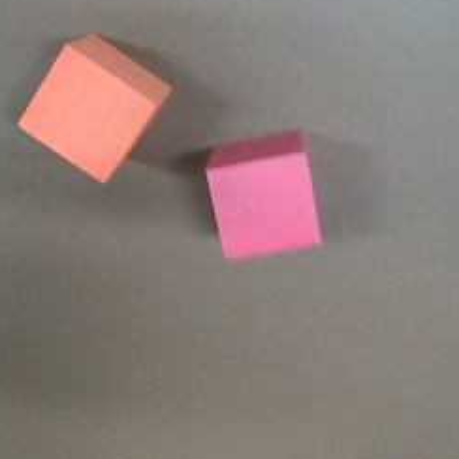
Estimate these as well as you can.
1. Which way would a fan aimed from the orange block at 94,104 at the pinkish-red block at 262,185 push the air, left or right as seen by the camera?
Right.
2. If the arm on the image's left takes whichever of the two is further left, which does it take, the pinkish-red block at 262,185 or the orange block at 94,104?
The orange block.
